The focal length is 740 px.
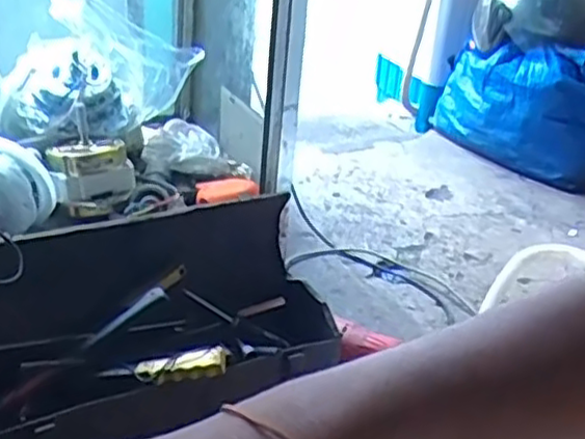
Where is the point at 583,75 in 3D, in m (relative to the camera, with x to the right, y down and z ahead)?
(0.604, -0.300, 1.512)

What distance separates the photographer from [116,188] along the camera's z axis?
42.22 inches

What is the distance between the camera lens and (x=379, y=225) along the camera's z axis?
1496 mm

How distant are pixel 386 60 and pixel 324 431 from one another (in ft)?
6.676

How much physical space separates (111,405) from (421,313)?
580 millimetres

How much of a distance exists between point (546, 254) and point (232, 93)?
24.46 inches

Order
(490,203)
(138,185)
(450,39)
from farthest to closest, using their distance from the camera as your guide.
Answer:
(450,39), (490,203), (138,185)

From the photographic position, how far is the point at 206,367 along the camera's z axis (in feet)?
2.821

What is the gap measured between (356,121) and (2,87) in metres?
1.397

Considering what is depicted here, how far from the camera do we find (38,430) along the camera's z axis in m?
0.813

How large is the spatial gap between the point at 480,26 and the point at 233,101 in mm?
804

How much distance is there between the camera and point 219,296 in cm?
99.5

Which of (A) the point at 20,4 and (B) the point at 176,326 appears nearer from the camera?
(B) the point at 176,326

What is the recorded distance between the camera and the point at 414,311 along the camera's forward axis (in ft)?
4.072

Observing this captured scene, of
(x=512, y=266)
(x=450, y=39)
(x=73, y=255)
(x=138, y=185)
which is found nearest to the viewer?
(x=73, y=255)

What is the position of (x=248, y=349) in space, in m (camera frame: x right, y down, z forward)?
(-0.056, 0.167, 0.950)

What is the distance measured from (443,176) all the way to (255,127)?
0.670 metres

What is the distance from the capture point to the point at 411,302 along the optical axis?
126.6 centimetres

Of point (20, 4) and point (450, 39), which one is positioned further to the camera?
point (450, 39)

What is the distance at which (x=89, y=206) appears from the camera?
3.404 ft

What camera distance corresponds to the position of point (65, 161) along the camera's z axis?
104.3 cm

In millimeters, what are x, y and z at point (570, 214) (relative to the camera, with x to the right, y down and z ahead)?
(590, -11, 1552)
